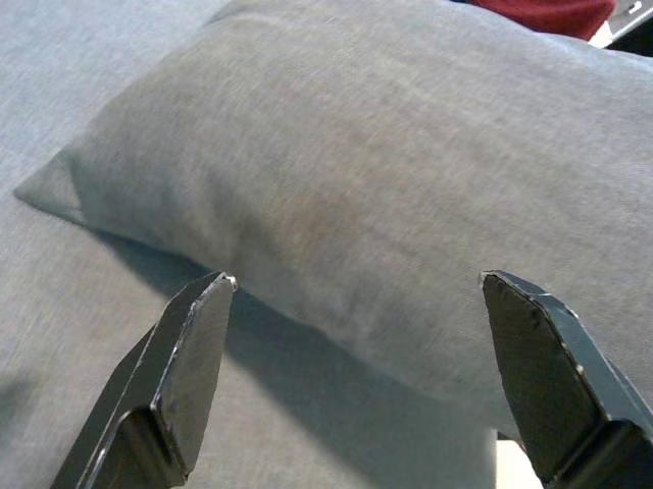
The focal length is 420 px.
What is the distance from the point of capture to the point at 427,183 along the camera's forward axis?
0.170 metres

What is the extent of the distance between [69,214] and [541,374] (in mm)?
253

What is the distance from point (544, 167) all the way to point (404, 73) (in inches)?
2.97

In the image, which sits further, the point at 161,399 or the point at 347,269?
the point at 347,269

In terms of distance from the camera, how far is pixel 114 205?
0.725 feet

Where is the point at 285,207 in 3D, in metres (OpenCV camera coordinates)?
(-0.019, -0.015, 0.174)

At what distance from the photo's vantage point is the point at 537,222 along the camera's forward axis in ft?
0.546

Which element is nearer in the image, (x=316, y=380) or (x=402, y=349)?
(x=402, y=349)

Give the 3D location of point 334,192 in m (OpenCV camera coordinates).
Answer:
(0.002, -0.021, 0.171)

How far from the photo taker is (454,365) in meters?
0.166

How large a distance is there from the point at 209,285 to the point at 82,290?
0.570 ft

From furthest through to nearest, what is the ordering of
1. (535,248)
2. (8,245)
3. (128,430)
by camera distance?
(8,245)
(535,248)
(128,430)

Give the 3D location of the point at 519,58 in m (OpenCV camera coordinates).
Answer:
(0.098, -0.096, 0.213)

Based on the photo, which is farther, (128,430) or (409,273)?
(409,273)

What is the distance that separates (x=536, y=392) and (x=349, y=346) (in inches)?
4.64

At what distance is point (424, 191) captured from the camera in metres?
0.169

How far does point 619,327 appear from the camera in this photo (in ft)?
0.509

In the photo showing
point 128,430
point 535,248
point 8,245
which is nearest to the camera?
point 128,430

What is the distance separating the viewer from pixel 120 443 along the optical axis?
65mm

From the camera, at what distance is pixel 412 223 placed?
0.546ft

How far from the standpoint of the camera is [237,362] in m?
0.243

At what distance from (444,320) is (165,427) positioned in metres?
0.118

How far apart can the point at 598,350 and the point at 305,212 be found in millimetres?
118
